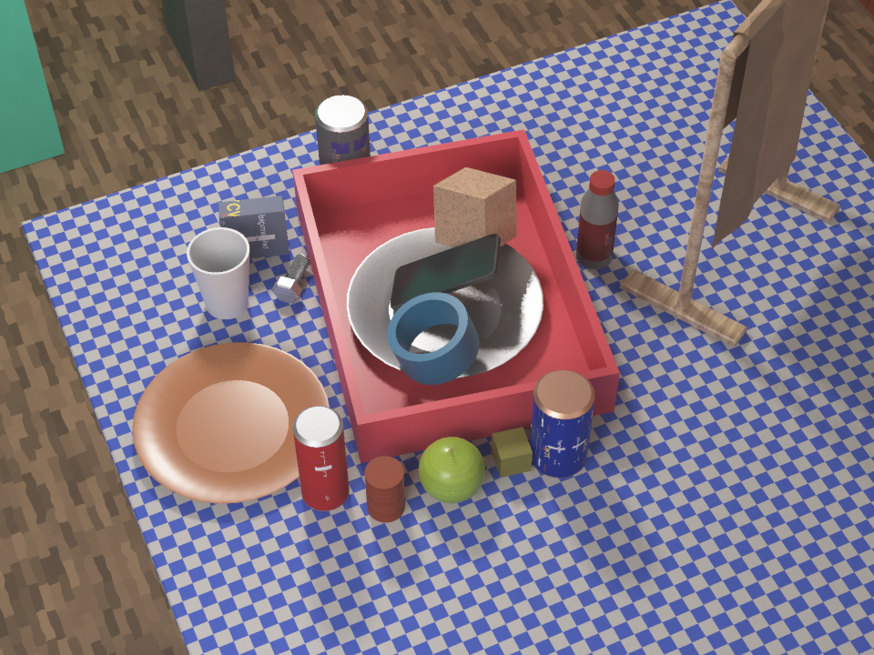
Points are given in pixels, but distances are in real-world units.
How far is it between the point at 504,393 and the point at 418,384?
13.8cm

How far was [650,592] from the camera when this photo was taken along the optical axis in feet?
5.527

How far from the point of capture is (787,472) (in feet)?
5.835

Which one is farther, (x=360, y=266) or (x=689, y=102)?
(x=689, y=102)

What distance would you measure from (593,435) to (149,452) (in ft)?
1.654

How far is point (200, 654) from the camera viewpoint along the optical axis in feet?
5.390

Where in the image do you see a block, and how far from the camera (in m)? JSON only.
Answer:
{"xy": [512, 452], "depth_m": 1.754}

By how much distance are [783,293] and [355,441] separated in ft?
1.848

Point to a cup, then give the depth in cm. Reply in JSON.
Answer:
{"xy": [221, 270], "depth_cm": 192.9}

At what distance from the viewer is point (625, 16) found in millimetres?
3369

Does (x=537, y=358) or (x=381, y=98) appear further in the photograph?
(x=381, y=98)

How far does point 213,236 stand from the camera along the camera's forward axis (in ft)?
6.196

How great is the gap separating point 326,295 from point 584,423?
1.155ft

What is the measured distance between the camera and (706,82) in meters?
2.179

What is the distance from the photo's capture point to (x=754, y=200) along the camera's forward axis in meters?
1.899

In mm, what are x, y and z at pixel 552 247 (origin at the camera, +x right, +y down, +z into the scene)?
(141, -98, 1938)

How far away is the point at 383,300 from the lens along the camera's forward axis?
192.6 cm

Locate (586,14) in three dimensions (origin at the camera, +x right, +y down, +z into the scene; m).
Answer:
(0.320, -0.669, 3.376)

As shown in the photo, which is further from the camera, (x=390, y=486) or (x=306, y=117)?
(x=306, y=117)
